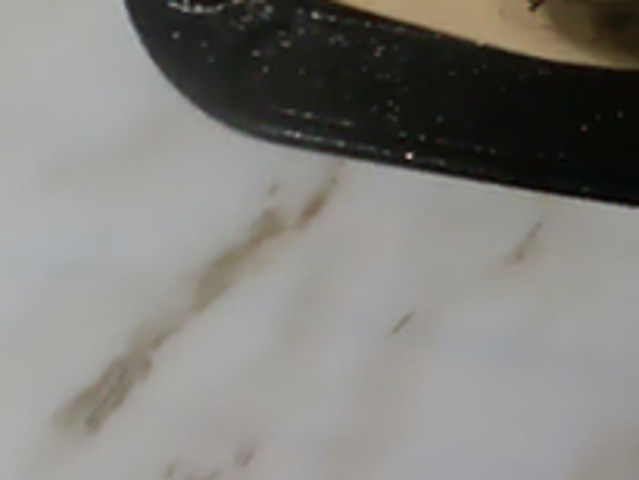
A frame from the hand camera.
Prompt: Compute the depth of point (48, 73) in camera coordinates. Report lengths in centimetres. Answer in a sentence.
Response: The camera sees point (48, 73) at a depth of 40.6 cm.

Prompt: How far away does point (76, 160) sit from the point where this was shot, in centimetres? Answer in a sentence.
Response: The range from the camera to point (76, 160) is 41.7 cm.

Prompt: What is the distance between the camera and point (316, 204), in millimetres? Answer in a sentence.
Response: The range from the camera to point (316, 204) is 417 mm.

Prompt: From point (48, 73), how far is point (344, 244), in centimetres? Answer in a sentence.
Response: Going straight from point (48, 73) to point (344, 244) covers 9.5 cm.

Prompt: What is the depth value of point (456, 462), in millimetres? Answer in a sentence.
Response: From the viewpoint of this photo, point (456, 462) is 454 mm away.

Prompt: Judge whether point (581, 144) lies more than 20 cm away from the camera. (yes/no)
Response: Yes

